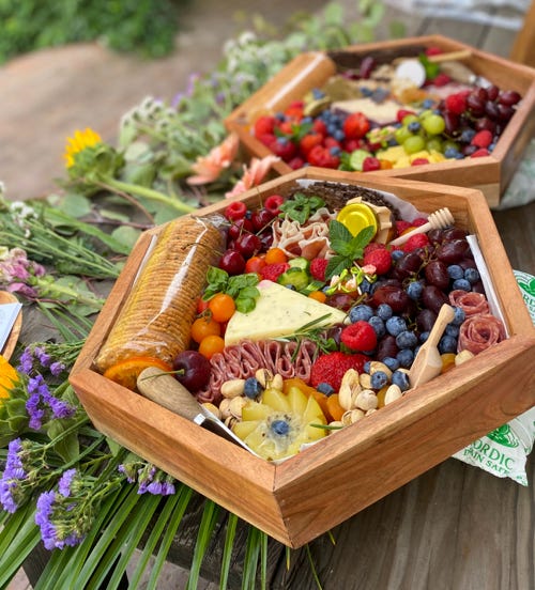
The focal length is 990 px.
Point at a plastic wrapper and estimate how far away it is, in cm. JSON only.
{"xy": [165, 293], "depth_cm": 72.1}
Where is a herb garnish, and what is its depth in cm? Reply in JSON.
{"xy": [346, 247], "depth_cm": 73.4}
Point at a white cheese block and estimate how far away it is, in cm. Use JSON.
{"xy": [278, 315], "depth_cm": 70.6}
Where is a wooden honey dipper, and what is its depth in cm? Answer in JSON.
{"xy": [430, 224], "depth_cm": 73.3}
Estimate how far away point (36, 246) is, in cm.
88.0
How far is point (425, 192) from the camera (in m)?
0.748
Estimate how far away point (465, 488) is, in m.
0.670
